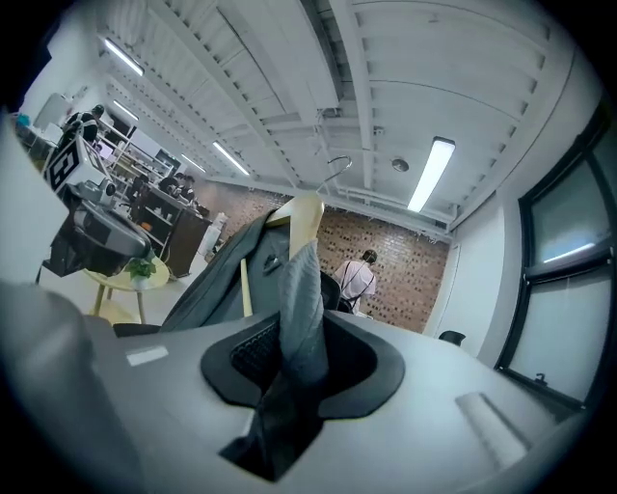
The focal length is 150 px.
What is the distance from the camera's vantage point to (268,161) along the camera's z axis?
3.292 metres

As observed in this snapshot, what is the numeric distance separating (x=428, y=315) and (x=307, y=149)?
3.482 meters

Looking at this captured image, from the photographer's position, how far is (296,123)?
6.040 ft

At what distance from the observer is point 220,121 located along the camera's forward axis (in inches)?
92.36

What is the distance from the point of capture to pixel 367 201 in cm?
264.8

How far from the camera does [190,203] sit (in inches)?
96.44

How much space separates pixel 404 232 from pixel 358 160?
1469mm

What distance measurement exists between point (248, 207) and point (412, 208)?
3.974 m

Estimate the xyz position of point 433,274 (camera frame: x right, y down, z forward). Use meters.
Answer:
(2.080, 0.564, 1.909)

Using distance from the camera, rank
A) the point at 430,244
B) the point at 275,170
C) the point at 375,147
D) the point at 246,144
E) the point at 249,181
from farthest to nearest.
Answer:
1. the point at 249,181
2. the point at 275,170
3. the point at 246,144
4. the point at 430,244
5. the point at 375,147

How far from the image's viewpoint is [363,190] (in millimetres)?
2281

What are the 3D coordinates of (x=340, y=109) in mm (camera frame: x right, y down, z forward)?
(408, -1564, 1365)

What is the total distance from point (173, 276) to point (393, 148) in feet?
11.026

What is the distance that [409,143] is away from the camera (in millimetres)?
1324

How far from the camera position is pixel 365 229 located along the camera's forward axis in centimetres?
258.7

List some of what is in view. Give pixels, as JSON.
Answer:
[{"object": "ceiling", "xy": [414, 77]}]

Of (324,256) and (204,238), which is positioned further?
(204,238)

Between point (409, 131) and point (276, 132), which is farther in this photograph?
point (276, 132)
